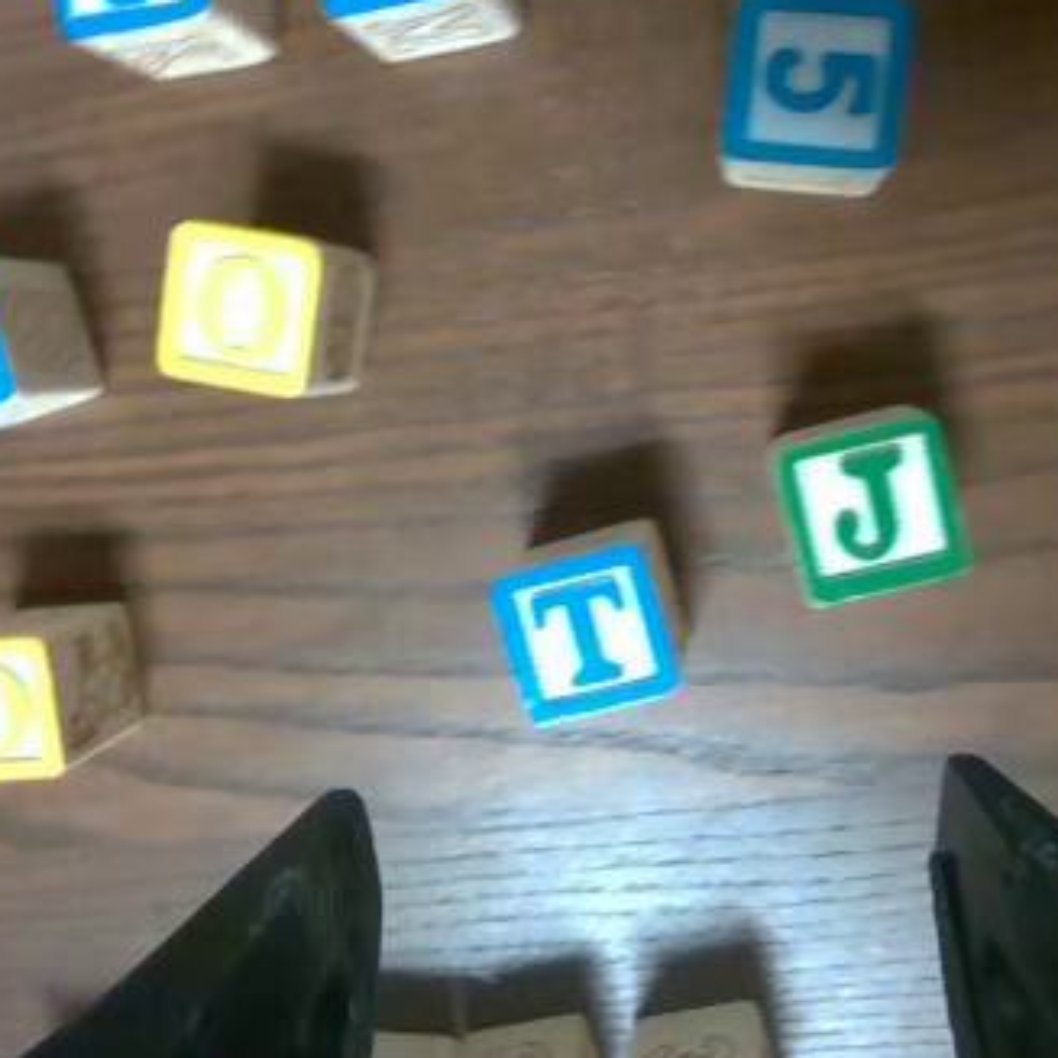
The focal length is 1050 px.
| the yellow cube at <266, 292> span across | 1.5 inches. |
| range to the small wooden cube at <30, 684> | 8.4 inches. |
